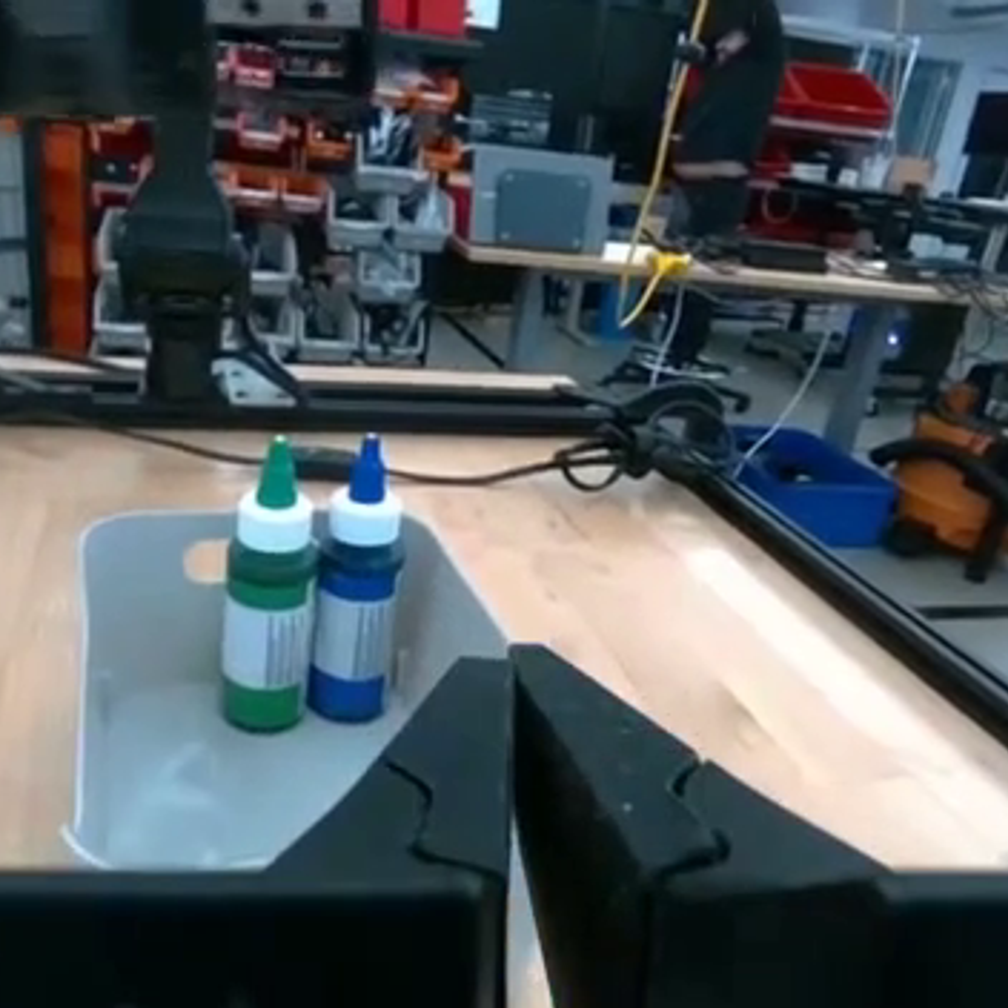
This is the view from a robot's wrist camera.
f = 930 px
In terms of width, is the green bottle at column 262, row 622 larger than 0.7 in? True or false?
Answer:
true
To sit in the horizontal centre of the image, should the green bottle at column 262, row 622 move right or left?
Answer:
right
